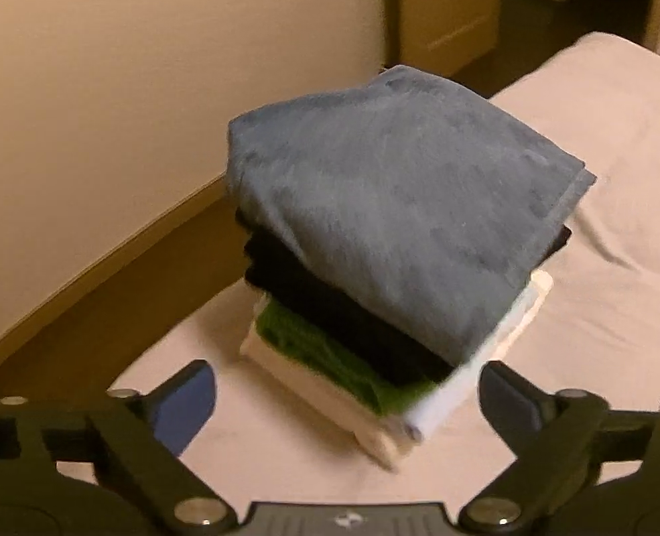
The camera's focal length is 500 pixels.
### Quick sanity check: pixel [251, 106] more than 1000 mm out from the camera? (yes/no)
Yes

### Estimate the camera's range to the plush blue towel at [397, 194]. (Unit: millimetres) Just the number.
387

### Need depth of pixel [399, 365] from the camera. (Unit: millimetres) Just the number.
396

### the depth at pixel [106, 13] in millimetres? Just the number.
1063

